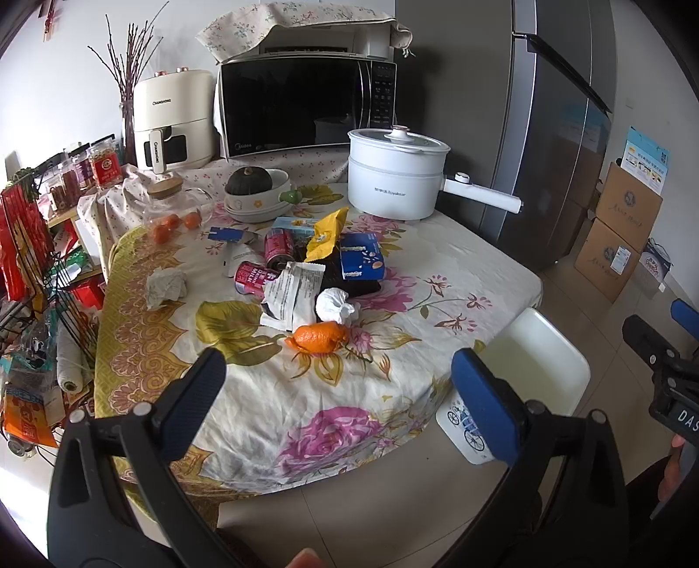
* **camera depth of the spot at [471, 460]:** 42.4cm
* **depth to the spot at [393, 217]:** 56.7cm
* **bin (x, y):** [546, 350]
